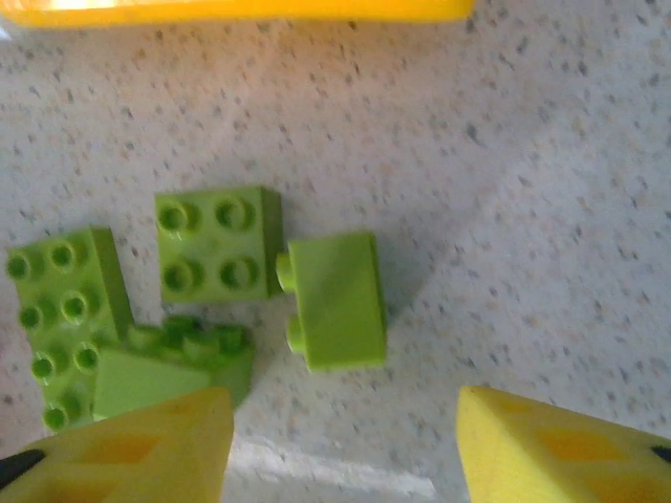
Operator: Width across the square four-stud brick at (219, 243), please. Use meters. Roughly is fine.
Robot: approx. 0.03 meters
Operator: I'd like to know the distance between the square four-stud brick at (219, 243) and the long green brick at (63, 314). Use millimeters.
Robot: approx. 62 millimeters
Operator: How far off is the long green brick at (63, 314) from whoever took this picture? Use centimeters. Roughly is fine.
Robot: approx. 13 centimeters
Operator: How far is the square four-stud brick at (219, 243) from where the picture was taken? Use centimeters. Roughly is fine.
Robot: approx. 11 centimeters
